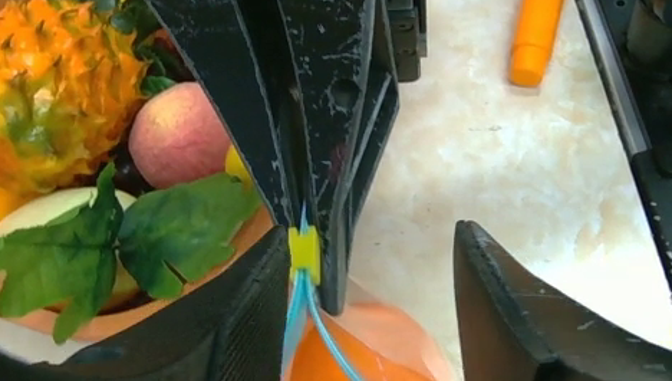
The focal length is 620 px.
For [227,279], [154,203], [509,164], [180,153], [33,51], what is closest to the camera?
[227,279]

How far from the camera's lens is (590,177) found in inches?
16.55

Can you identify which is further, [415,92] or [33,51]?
[415,92]

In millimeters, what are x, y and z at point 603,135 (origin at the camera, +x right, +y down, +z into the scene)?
(192, -39, 432)

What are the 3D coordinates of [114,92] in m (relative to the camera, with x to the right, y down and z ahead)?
(-0.121, -0.054, 0.346)

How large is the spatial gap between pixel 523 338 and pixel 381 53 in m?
0.119

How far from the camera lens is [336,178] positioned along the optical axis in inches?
6.81

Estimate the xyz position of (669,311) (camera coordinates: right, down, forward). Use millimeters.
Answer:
(205, 74, 372)

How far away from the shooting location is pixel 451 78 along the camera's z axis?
48.1cm

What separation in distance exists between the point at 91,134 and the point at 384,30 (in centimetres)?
21.9

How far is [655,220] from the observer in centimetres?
39.7

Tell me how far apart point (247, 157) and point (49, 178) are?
20.9 centimetres

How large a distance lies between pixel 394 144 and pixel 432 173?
0.127 feet

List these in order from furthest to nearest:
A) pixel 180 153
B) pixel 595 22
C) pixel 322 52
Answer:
1. pixel 595 22
2. pixel 180 153
3. pixel 322 52

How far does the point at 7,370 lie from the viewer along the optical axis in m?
0.037

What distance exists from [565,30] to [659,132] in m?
0.117

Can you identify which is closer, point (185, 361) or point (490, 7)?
point (185, 361)

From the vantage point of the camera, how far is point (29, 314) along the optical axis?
266mm

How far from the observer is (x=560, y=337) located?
0.081 meters

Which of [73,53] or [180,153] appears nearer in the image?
[73,53]

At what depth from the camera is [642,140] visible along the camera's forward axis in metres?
0.422

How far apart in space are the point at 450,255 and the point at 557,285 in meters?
0.072

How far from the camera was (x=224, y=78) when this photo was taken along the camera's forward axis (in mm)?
155
